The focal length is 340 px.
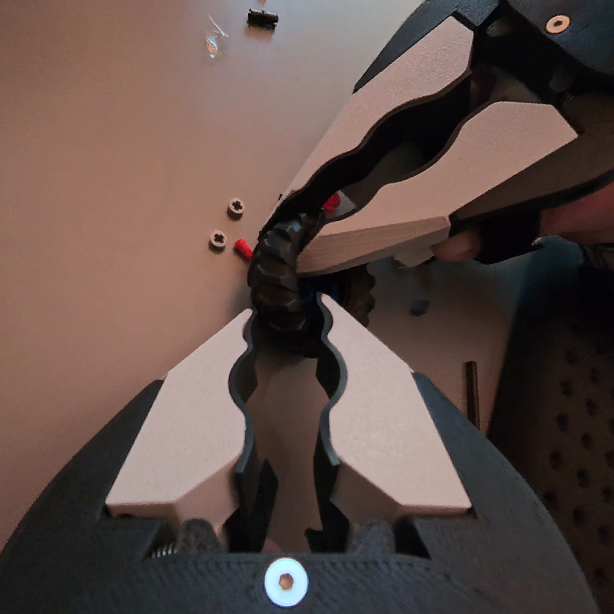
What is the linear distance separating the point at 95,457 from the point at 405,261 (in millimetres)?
140

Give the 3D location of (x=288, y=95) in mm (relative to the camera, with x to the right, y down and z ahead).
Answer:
(-11, -113, 200)

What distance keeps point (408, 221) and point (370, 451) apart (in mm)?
80

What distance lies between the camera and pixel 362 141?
136 mm

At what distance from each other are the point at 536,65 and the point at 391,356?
110 mm

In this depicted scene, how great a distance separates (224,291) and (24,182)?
0.277 feet

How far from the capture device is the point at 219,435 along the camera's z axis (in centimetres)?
7.3

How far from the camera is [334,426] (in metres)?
0.08

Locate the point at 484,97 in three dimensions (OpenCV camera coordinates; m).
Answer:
(0.069, -0.080, 0.148)

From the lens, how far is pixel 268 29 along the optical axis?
8.14 inches

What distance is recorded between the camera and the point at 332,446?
0.235ft

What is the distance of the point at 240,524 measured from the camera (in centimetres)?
12.5

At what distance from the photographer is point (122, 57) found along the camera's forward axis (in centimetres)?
16.3

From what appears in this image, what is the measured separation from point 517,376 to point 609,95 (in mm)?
143

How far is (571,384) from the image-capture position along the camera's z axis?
0.21 meters

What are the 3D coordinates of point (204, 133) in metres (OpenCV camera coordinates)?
(-0.050, -0.081, 0.171)

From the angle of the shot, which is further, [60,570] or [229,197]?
[229,197]

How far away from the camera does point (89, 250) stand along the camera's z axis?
0.13 m

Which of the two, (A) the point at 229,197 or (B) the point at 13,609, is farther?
(A) the point at 229,197

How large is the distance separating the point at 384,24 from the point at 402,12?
0.03 meters
